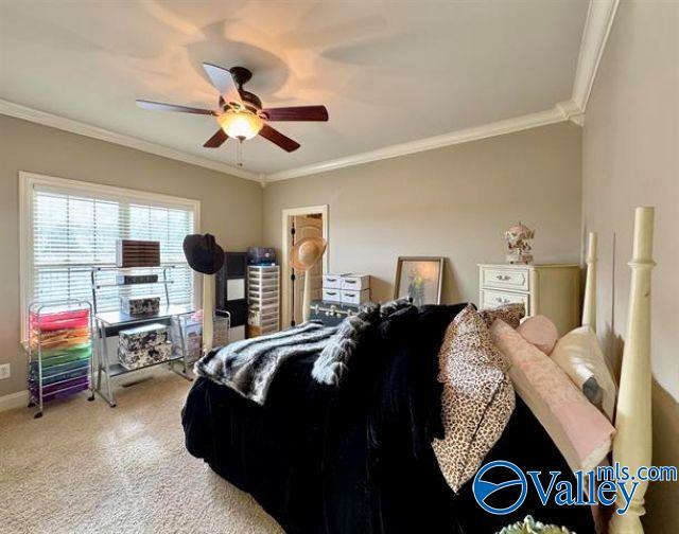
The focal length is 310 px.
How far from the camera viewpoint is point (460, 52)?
6.56 feet

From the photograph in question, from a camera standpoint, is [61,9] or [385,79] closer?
[61,9]

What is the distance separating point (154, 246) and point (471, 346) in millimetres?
3449

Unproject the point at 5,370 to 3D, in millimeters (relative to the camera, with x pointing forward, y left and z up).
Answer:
(2758, 2943, -912)

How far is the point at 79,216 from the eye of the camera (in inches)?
124

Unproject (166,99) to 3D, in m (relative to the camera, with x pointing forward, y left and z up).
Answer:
(2.56, 1.42, 1.38)

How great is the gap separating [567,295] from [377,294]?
1.99m

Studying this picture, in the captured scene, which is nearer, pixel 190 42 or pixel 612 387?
pixel 612 387

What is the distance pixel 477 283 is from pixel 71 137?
4.33 meters

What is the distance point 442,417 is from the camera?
1050 millimetres

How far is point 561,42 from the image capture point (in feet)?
6.26

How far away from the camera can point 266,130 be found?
2395mm

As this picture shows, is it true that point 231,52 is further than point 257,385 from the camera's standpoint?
Yes

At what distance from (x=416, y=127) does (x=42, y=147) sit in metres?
3.54

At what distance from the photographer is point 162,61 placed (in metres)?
2.07

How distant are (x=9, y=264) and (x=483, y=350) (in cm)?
378

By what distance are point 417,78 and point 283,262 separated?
3.20m

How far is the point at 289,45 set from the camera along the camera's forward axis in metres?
1.91

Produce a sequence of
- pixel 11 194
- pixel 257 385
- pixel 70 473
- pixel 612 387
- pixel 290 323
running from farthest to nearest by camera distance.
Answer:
pixel 290 323 → pixel 11 194 → pixel 70 473 → pixel 257 385 → pixel 612 387

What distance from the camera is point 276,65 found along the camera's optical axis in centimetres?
211

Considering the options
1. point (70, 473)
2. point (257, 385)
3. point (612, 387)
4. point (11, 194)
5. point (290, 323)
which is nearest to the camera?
point (612, 387)

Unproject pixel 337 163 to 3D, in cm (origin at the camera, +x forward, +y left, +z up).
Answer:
(421, 2, 139)

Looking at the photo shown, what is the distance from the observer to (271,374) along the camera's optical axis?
160 centimetres
